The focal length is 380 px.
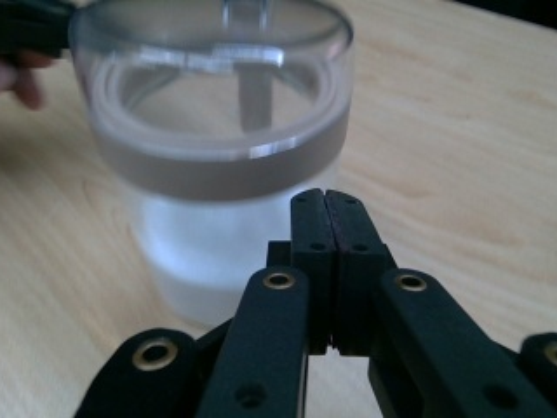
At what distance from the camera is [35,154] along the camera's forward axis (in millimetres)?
231

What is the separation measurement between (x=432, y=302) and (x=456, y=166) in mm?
193

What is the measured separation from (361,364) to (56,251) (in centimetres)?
14.7

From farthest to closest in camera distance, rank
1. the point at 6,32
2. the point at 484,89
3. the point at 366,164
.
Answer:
the point at 484,89 → the point at 366,164 → the point at 6,32

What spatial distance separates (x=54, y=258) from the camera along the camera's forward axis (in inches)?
7.05

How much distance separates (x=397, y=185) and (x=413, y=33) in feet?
0.762

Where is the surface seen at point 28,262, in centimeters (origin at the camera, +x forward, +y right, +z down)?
(17.7, -11.5, 2.4)

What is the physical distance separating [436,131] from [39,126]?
0.265 metres

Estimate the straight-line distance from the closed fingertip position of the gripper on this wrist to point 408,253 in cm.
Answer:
9.2

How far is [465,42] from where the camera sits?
0.365 metres

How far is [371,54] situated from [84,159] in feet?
0.828

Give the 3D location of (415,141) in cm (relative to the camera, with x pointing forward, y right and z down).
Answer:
(25.0, 9.2, -4.5)

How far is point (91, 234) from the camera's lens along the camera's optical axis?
0.621ft

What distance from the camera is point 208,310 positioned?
0.506 ft

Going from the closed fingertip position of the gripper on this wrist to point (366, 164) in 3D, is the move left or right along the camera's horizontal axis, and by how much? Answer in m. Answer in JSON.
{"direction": "right", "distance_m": 0.042}

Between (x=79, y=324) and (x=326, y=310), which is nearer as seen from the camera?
(x=326, y=310)

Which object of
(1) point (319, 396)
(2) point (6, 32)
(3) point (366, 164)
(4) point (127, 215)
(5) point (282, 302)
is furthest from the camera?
(3) point (366, 164)

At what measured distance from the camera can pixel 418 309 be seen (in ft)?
0.211

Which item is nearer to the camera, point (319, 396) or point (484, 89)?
point (319, 396)

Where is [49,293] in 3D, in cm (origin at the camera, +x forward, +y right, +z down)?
(16.6, -9.9, 3.7)

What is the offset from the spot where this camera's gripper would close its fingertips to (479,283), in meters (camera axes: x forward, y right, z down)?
(0.063, 0.082, 0.029)

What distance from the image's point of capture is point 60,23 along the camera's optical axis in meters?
0.170

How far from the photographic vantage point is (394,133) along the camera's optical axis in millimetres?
256

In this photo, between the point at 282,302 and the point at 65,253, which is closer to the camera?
the point at 282,302

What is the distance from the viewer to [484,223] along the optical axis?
0.201m

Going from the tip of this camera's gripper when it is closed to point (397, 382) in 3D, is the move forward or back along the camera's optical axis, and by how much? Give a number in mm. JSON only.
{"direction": "back", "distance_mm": 45}

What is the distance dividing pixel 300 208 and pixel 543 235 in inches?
6.62
